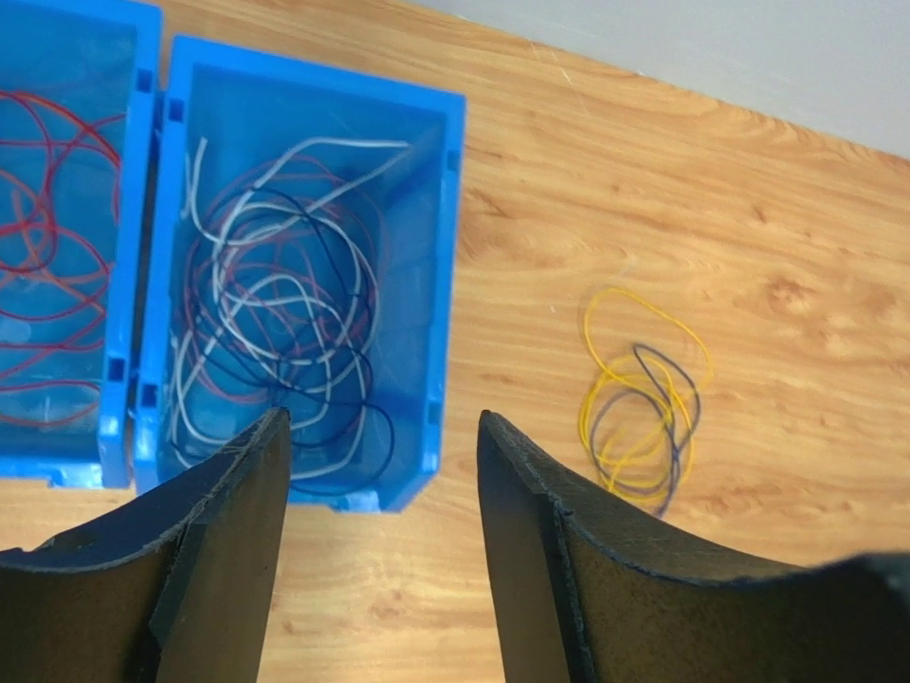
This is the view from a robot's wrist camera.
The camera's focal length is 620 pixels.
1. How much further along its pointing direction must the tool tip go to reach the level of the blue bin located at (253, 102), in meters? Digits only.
0.233
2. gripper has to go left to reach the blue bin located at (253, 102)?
Yes
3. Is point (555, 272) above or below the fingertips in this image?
Above
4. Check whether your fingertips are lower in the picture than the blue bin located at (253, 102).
Yes
